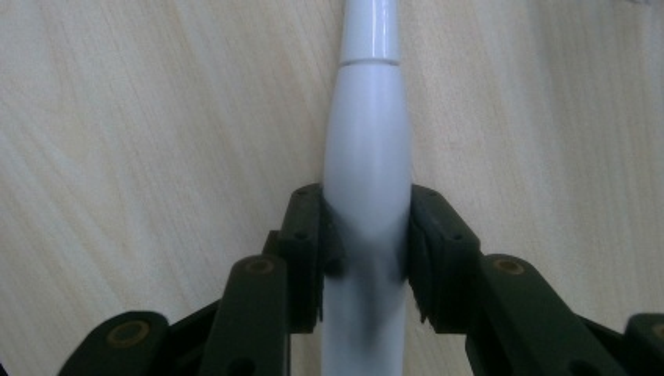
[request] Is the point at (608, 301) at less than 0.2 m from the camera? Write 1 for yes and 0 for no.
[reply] 1
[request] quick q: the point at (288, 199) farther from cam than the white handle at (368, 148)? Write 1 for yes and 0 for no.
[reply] 1
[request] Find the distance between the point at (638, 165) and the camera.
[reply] Approximately 0.106 m.
